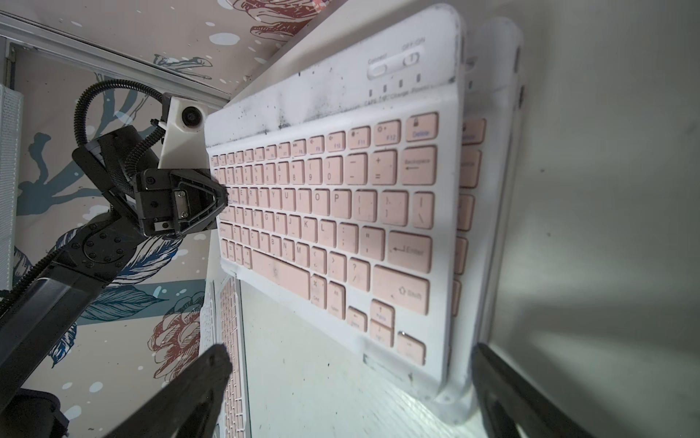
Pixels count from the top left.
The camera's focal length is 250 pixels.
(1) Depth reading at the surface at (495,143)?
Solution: Around 10 cm.
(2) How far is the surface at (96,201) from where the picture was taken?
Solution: Around 54 cm.
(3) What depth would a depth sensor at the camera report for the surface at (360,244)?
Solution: Around 12 cm.
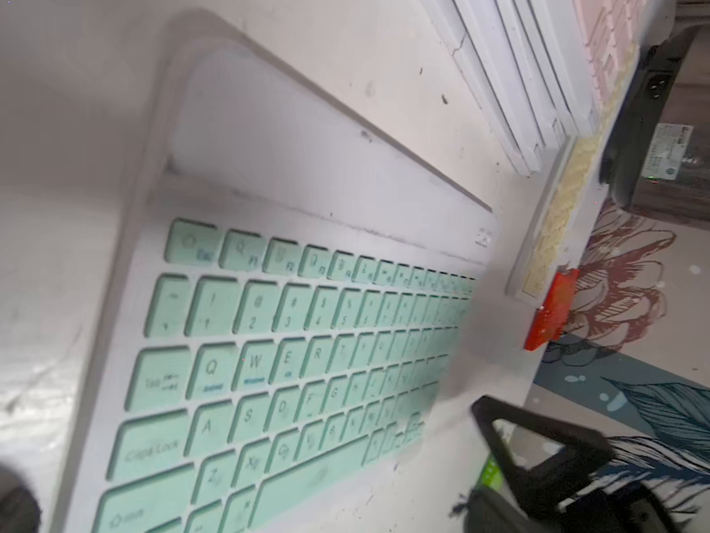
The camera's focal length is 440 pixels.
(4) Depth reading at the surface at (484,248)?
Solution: Around 30 cm.
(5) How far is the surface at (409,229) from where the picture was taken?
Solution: Around 20 cm.
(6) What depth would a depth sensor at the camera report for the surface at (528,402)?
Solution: Around 77 cm.
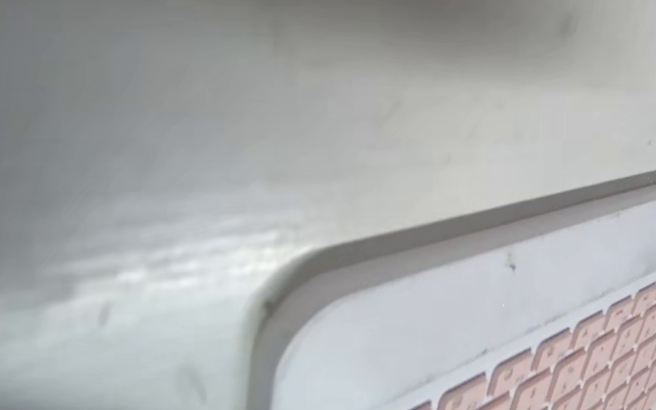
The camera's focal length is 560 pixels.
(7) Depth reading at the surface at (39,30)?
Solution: Around 6 cm.
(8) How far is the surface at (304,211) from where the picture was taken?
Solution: Around 9 cm.
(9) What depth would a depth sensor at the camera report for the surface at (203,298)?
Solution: Around 9 cm.
